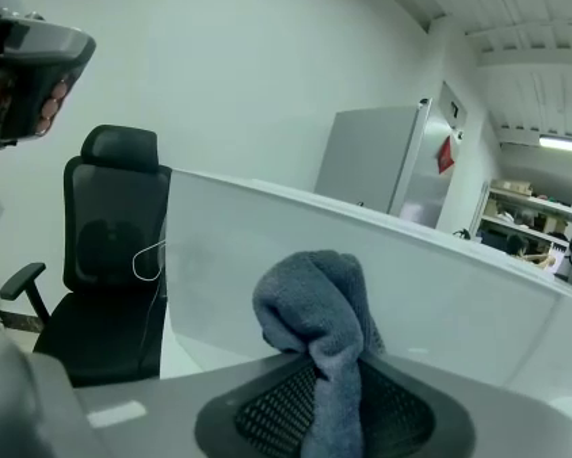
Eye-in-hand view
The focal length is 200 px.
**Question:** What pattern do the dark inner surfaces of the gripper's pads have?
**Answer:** They have a grid-like mesh pattern.

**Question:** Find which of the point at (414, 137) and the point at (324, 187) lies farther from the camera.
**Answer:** the point at (324, 187)

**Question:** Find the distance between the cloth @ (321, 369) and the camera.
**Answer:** The depth is 81mm.

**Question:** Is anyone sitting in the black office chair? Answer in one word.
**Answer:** No

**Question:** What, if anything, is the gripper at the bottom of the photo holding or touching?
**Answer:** It is holding a blue-grey cloth that looks like a towel.

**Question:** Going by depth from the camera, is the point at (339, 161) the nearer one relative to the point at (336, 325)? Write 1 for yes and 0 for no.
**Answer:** 0

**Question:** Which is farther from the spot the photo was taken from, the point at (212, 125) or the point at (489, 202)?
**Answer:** The point at (489, 202) is further away.

